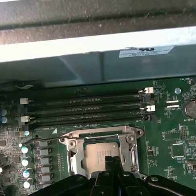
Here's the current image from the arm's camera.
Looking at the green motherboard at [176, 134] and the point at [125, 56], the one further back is the green motherboard at [176, 134].
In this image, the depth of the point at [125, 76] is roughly 17.2 centimeters.
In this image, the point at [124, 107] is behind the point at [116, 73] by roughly 4.3 centimeters.
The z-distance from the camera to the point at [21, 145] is 19.9 centimeters.
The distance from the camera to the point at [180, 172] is 19.1 centimeters.
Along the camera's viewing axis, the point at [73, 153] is 19.5 centimeters out.
